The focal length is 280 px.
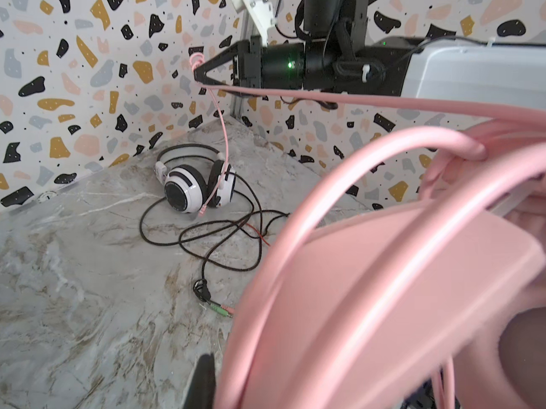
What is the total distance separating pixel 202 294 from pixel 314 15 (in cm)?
42.9

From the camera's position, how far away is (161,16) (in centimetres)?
59.6

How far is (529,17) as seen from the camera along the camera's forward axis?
55.9 cm

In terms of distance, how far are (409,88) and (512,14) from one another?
1.284ft

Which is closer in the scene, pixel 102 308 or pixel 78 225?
pixel 102 308

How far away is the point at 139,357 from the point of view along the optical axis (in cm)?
41.0

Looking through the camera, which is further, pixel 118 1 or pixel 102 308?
pixel 118 1

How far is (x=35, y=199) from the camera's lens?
1.814 ft

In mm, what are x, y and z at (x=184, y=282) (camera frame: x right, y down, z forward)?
(-169, 139, 511)

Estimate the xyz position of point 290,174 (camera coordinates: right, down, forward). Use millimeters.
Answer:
(40, -76, 801)

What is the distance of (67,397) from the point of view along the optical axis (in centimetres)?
35.2

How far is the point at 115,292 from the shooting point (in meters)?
0.462

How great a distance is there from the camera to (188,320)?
469 millimetres

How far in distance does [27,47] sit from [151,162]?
1.061ft

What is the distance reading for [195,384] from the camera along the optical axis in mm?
73

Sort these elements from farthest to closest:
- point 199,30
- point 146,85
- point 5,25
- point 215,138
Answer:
point 215,138
point 199,30
point 146,85
point 5,25

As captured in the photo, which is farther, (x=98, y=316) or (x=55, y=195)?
(x=55, y=195)

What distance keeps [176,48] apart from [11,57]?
1.130 ft

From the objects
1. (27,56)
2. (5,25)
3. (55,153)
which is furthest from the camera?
(55,153)

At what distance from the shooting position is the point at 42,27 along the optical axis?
429 mm

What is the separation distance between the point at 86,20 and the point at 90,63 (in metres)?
0.070

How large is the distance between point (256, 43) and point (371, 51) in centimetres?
13.7

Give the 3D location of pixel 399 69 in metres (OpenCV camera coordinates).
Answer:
(0.132, -0.136, 0.335)
